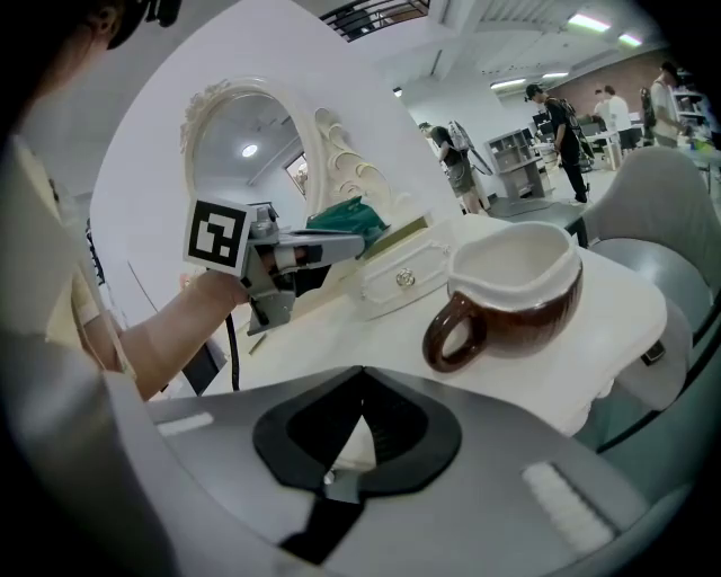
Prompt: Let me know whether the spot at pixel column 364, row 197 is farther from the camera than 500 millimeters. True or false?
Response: false

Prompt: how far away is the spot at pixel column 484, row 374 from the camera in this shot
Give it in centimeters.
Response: From where the picture was taken, the spot at pixel column 484, row 374 is about 10.2 centimeters away.

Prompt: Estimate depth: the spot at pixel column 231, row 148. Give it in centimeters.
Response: The distance from the camera to the spot at pixel column 231, row 148 is 264.5 centimeters.

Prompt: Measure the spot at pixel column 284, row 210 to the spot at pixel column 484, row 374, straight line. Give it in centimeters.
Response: The actual distance between the spot at pixel column 284, row 210 and the spot at pixel column 484, row 374 is close to 479.8 centimeters.

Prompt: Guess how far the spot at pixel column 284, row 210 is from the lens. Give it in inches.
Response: The depth of the spot at pixel column 284, row 210 is 154.6 inches.

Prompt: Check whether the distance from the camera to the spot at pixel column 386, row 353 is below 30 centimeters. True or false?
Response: true

